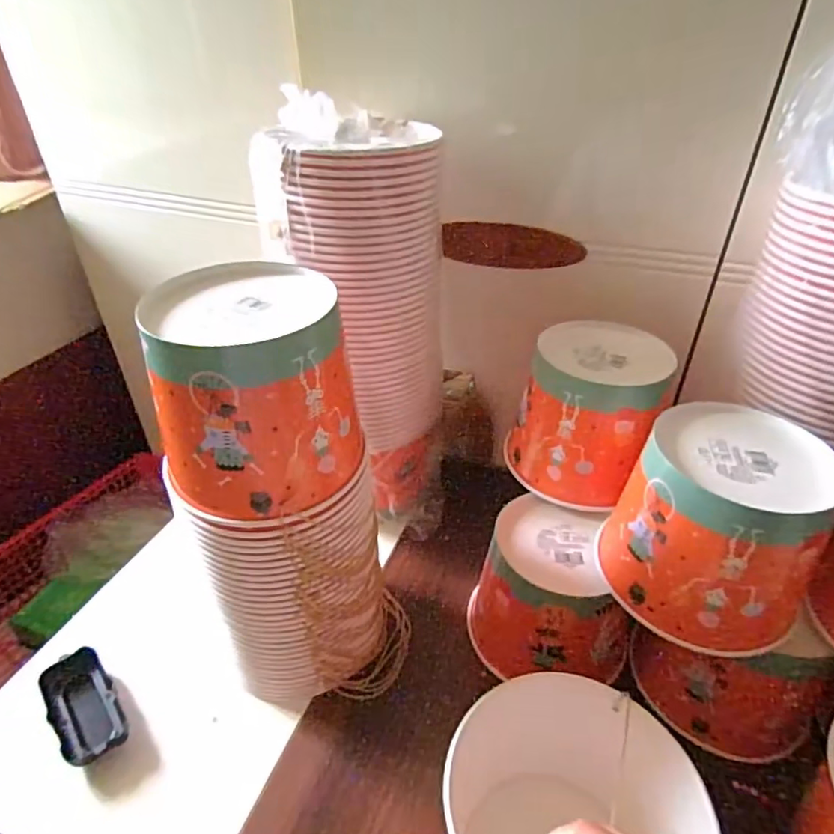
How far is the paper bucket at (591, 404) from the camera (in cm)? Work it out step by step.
Endpoints: (619, 323), (562, 506)
Actual size ≈ 19.6 cm
Size in pixels = √((619 - 562)² + (506 - 323)²) = 192 px
Focal length ≈ 560 px
Depth = focal length · actual size / size in pixels = 560 · 19.6 / 192 = 57.2 cm
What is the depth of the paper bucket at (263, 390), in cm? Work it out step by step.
Endpoints: (227, 263), (281, 517)
Actual size ≈ 18.9 cm
Size in pixels = √((281 - 227)² + (517 - 263)²) = 260 px
Depth = focal length · actual size / size in pixels = 560 · 18.9 / 260 = 40.7 cm
